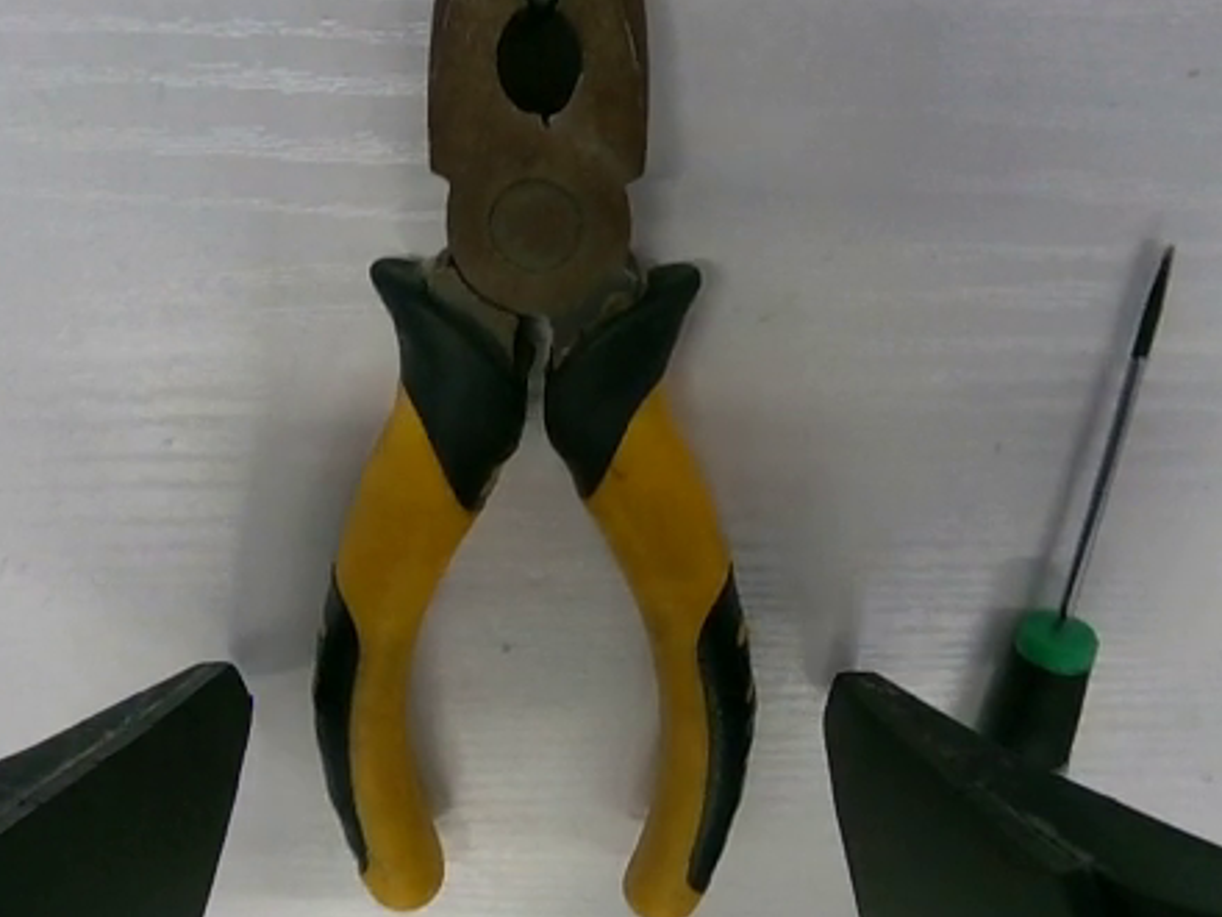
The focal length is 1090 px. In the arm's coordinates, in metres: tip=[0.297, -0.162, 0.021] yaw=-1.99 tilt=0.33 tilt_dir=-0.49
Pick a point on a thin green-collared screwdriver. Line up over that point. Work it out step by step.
Thin green-collared screwdriver: at (1048, 679)
Where the gripper would land: (532, 684)
Offset right in the picture ≈ 0.068 m
Offset up in the picture ≈ 0.008 m
Picture right, in the arm's axes = (cos(yaw), sin(yaw)) = (cos(-1.99), sin(-1.99)) = (-0.407, -0.913)
Picture up, in the arm's axes = (-sin(yaw), cos(yaw)) = (0.913, -0.407)
Move = offset right × picture right + offset up × picture up = 0.068 × (-0.407, -0.913) + 0.008 × (0.913, -0.407) = (-0.020, -0.065) m
New position = tip + move = (0.297, -0.162) + (-0.020, -0.065) = (0.277, -0.227) m
Length of the move = √((-0.020)² + (-0.065)²) = 0.068 m
Lined up before moving (within 0.02 m)? 0.068 ≥ 0.02, so no
